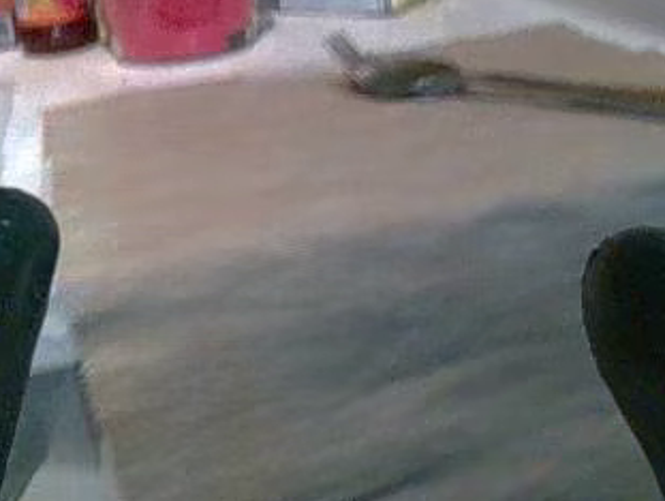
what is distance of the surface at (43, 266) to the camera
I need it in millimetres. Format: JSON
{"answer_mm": 96}
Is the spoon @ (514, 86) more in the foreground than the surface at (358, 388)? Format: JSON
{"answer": false}
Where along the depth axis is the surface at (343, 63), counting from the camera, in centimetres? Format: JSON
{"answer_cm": 50.0}
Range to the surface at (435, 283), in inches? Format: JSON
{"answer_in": 13.4}
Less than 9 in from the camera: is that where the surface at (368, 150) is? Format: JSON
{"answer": false}
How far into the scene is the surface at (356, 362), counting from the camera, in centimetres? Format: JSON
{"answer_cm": 34.5}
